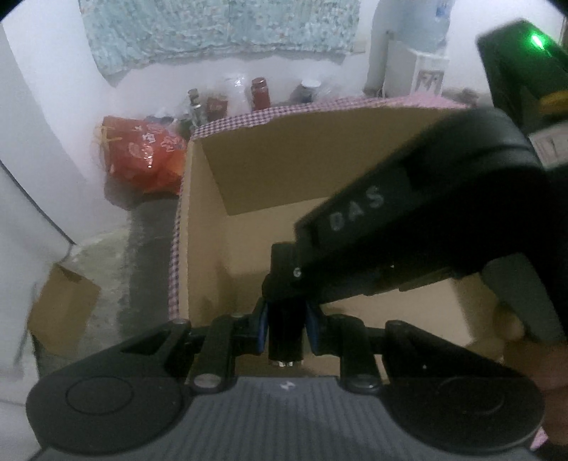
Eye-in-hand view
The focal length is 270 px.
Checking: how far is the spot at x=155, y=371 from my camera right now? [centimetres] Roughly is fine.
6 centimetres.

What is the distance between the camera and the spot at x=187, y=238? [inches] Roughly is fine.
6 inches.

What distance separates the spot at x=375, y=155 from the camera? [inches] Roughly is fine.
10 inches.

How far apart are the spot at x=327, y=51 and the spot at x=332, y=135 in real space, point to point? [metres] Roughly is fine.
1.20 metres.

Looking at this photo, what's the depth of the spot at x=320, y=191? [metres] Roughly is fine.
0.30 metres.

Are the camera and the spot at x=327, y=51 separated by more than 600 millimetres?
Yes.

